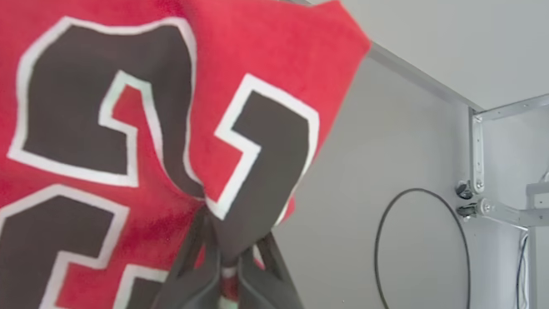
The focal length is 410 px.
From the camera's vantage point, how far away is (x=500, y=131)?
3.908 feet

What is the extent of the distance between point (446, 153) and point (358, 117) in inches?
11.94

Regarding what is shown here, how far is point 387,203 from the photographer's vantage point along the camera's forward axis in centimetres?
88.5

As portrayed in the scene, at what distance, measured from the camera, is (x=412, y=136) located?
3.206ft

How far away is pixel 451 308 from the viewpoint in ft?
3.108

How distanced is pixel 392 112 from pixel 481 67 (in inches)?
7.32

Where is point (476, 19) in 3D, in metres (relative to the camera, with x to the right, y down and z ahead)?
(0.332, -0.224, 0.736)

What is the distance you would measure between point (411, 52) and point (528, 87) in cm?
30.0

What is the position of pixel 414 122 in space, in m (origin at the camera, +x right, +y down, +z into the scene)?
(0.316, -0.072, 0.990)

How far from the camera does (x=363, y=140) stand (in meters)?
0.874

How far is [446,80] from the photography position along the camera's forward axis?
917mm

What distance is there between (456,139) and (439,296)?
1.288 feet

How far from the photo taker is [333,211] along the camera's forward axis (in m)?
0.788

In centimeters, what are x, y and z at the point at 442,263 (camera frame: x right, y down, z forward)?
(37.3, 24.5, 95.8)

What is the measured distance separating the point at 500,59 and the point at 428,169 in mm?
274

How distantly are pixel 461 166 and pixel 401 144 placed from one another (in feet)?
0.755

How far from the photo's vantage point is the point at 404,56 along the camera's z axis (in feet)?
2.765

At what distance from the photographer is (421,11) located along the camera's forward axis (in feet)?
2.352
